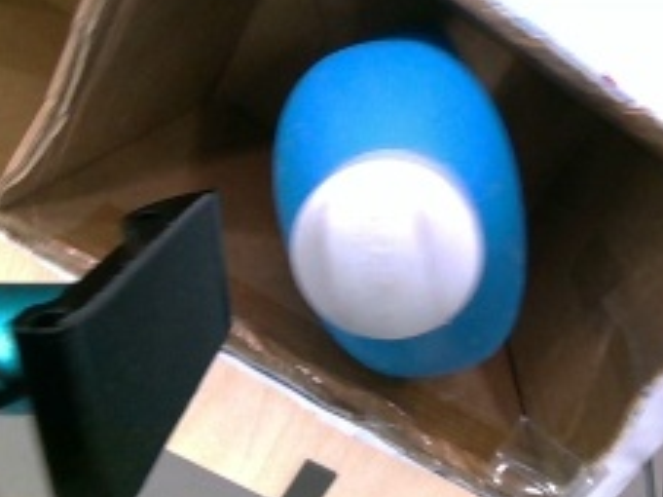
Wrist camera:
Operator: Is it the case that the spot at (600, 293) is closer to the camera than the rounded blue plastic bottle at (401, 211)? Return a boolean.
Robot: False
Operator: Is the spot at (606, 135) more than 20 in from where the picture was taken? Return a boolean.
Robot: False
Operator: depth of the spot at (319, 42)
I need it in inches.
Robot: 11 in
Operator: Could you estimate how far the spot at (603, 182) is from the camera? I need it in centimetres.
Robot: 23 cm
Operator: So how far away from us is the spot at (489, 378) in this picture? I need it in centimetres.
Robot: 21 cm
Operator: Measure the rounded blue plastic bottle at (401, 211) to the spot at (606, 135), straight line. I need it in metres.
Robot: 0.18 m
